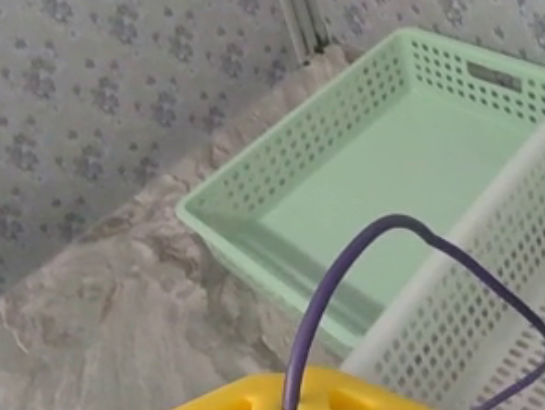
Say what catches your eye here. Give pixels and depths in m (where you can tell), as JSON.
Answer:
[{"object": "green basket", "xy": [408, 151], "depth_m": 0.771}, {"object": "purple cable", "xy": [384, 225]}]

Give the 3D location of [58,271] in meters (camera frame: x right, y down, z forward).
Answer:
(-0.234, 0.072, 0.805)

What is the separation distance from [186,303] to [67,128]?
269mm

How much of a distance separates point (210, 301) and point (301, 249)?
0.331 feet

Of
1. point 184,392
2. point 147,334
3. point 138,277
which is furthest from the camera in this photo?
point 138,277

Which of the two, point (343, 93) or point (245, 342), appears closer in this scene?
point (245, 342)

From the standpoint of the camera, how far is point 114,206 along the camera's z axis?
927mm

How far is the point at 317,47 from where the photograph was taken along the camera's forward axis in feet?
3.31

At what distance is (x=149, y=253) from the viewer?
2.567 ft

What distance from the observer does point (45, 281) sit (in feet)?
2.62

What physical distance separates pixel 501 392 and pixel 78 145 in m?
0.55

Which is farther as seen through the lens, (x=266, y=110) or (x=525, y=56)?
(x=266, y=110)

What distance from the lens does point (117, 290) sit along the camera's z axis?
0.76 metres

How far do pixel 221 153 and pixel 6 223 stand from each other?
0.856 feet

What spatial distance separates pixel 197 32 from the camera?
901 mm

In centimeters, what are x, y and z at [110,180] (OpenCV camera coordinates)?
(-20.3, -3.1, 91.0)

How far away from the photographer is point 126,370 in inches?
26.90

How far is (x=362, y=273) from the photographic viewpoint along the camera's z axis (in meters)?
0.68
